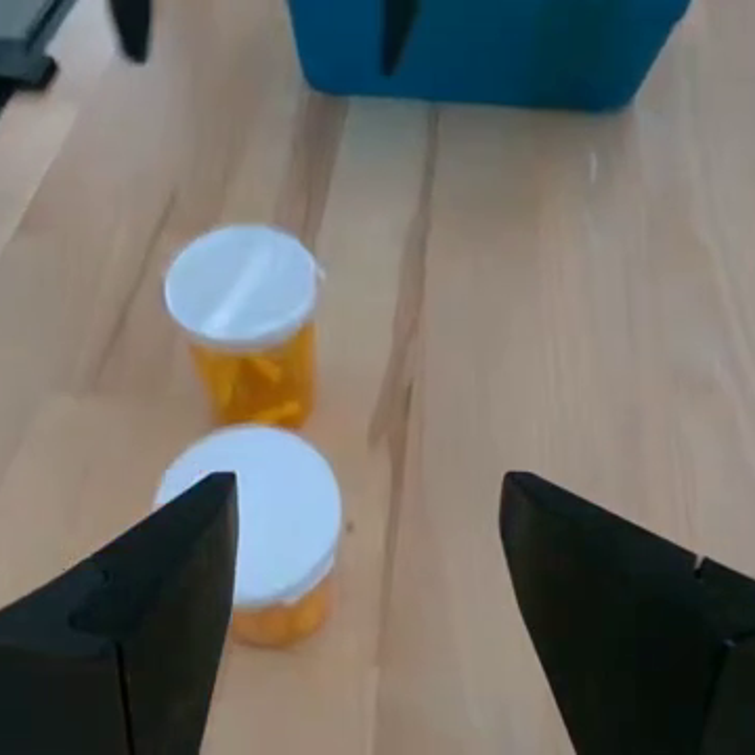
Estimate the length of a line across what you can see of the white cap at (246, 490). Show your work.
Physical size: about 4.5 cm
Edge pixels: (204, 438), (319, 580)
Size in pixels = sqrt((319 - 204)^2 + (580 - 438)^2) = 183 px
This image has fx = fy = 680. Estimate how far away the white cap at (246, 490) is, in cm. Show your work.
Distance = focal length * physical size / size in pixels = 680 * 4.5 / 183 = 16.7 cm
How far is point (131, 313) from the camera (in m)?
0.281
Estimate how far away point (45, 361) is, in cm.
27.0
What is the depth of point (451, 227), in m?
0.296
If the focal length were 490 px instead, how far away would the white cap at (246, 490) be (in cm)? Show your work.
Distance = focal length * physical size / size in pixels = 490 * 4.5 / 183 = 12.0 cm
